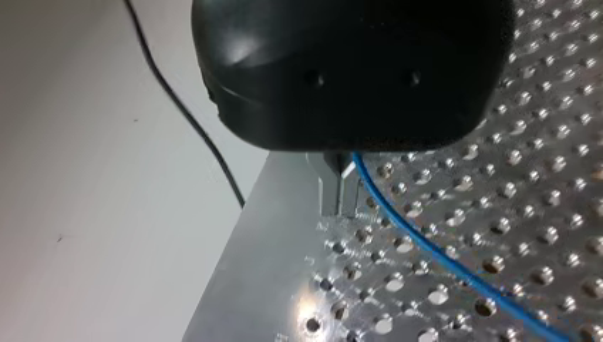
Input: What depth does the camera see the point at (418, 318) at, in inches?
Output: About 8 inches.
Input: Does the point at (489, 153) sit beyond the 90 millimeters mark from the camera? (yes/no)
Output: Yes.
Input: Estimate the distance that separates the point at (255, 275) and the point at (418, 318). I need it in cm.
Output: About 8 centimeters.
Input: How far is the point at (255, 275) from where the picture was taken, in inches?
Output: About 9 inches.
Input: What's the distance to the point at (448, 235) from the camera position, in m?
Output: About 0.21 meters.
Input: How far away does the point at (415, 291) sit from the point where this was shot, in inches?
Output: About 8 inches.
